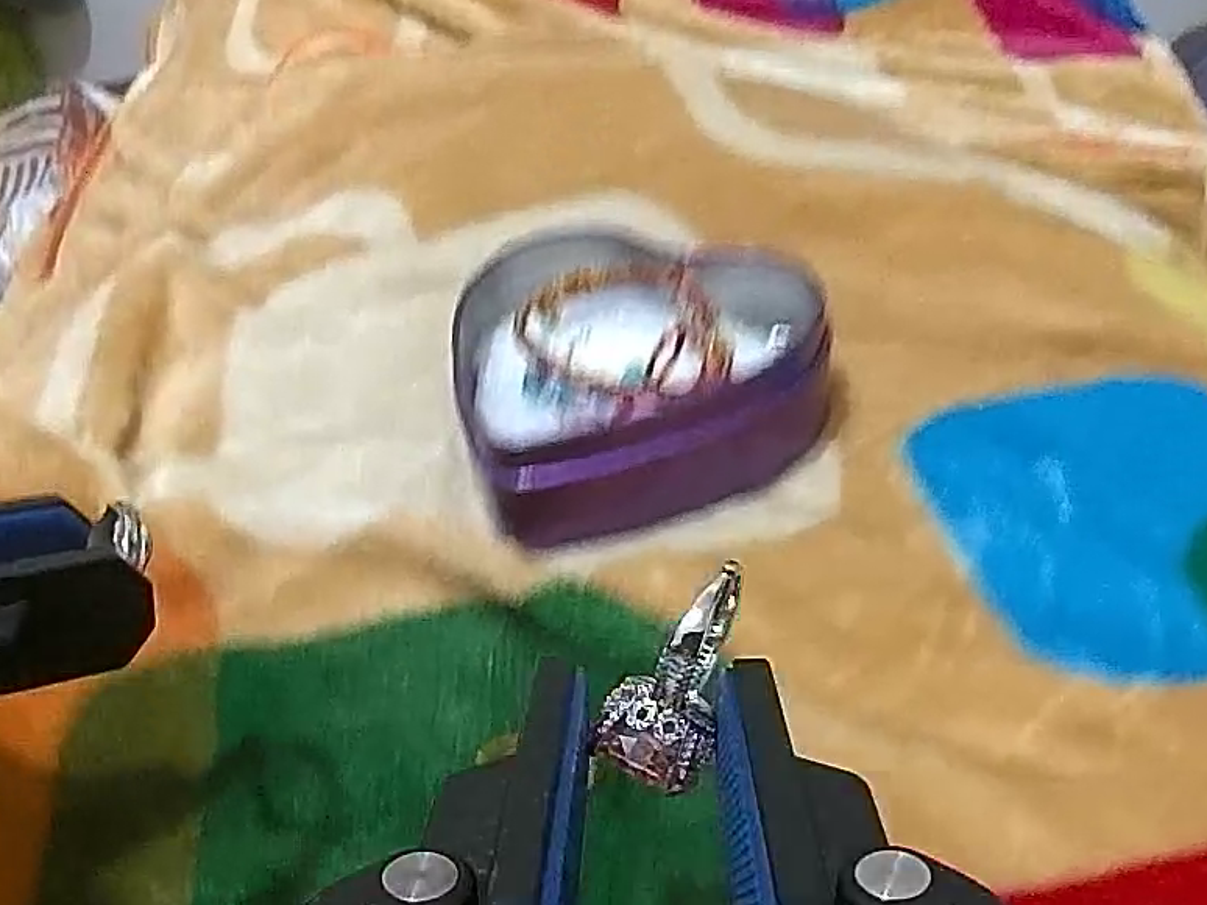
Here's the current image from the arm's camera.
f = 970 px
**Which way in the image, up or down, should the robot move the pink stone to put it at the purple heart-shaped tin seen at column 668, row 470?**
up

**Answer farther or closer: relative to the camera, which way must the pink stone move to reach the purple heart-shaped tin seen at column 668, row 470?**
farther

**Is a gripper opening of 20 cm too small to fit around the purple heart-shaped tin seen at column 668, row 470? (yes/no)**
no

